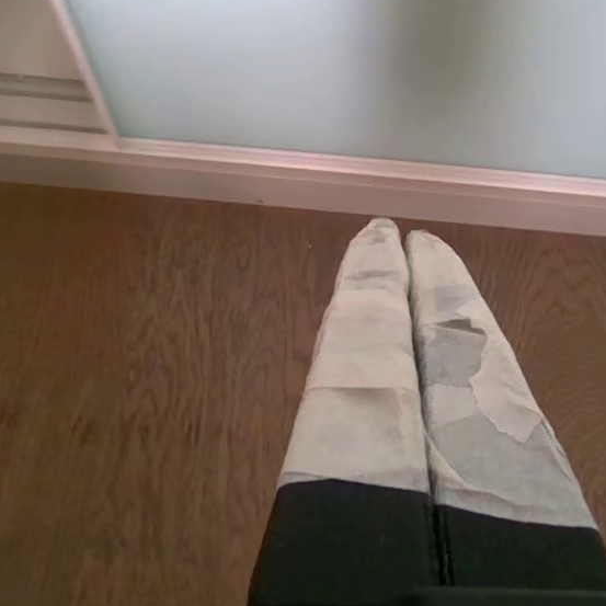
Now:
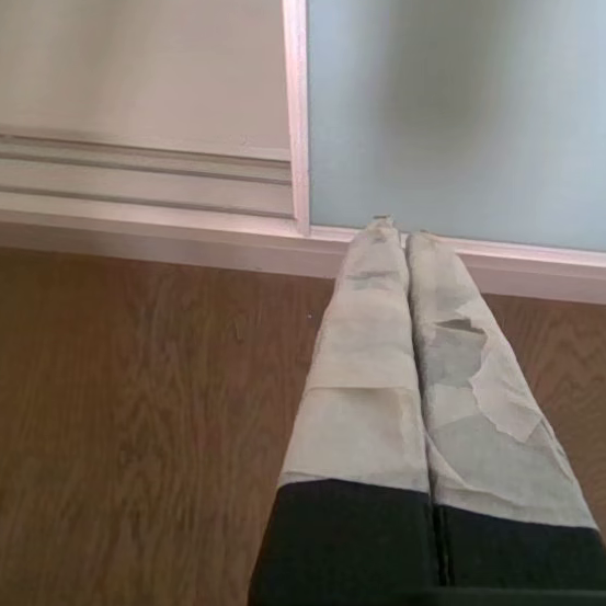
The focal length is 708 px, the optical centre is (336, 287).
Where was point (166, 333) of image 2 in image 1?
[172, 262]
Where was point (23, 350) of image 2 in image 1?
[35, 277]
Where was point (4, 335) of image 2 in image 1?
[17, 264]
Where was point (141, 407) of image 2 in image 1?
[149, 329]
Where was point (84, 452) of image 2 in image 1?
[95, 370]
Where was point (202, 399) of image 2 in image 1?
[207, 322]
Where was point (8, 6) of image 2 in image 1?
out of view
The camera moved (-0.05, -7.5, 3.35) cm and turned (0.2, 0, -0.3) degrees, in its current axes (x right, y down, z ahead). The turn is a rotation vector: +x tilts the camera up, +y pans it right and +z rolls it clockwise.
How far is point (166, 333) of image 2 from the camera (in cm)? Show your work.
Match in image 1: (172, 262)
Lens distortion: small
Corrected for the turn = (172, 262) rotated by (-0.2, 0, 0.3) degrees = (172, 264)
Shift in y = 264 − 333 = -69 px
Pixels from centre = 264 − 287 = -23 px
Depth = (focal length × move down − pixels from centre × move ahead) ÷ shift = (708 × (-7.5) − (-23) × 3.35) ÷ (-69) = (-5310 − (-77.05)) ÷ (-69) = -5232.95 ÷ (-69) = 75.8 cm
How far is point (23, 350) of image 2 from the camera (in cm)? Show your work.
Match in image 1: (35, 277)
Lens distortion: small
Corrected for the turn = (35, 277) rotated by (-0.2, 0, 0.3) degrees = (35, 278)
Shift in y = 278 − 350 = -72 px
Pixels from centre = 278 − 287 = -9 px
Depth = (focal length × move down − pixels from centre × move ahead) ÷ shift = (708 × (-7.5) − (-9) × 3.35) ÷ (-72) = (-5310 − (-30.15)) ÷ (-72) = -5279.85 ÷ (-72) = 73.3 cm
